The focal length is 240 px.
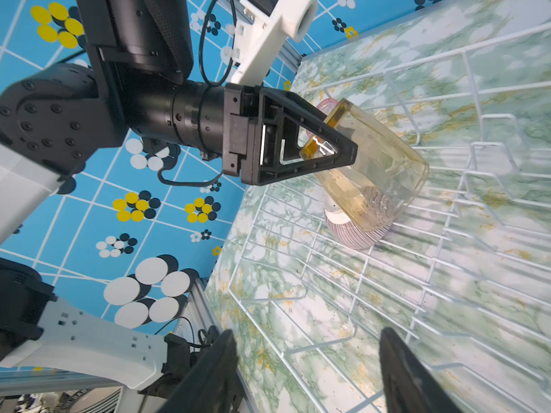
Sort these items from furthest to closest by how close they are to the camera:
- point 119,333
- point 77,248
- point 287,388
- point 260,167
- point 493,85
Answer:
point 77,248, point 119,333, point 287,388, point 493,85, point 260,167

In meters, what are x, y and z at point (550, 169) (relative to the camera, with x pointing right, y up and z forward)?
(0.269, 0.034, 0.202)

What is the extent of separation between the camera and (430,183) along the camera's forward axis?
0.968ft

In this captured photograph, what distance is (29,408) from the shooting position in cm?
101.6

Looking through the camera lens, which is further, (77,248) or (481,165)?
(77,248)

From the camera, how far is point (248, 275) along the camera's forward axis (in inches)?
22.65

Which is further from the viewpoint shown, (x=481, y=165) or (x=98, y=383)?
(x=98, y=383)

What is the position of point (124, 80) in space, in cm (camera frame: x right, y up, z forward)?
(-12.6, 10.0, 22.1)

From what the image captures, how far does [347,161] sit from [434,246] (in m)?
0.18

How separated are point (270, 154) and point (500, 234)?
24.4cm

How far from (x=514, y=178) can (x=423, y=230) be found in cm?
10.3

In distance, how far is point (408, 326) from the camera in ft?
0.88

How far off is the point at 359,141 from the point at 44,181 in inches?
10.41

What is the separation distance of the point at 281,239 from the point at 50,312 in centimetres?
34.9

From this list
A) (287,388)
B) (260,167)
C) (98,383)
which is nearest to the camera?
(260,167)

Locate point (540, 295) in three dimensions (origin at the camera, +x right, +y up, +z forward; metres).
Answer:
(0.235, -0.075, 0.185)

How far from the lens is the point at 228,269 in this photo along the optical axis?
0.66m

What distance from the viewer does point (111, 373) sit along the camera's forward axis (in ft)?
1.33

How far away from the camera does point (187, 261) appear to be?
786 millimetres

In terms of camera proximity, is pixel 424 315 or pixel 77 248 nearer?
pixel 424 315

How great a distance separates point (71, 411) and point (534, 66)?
48.85 inches

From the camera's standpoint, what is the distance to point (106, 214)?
66.3 cm

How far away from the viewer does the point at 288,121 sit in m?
0.20
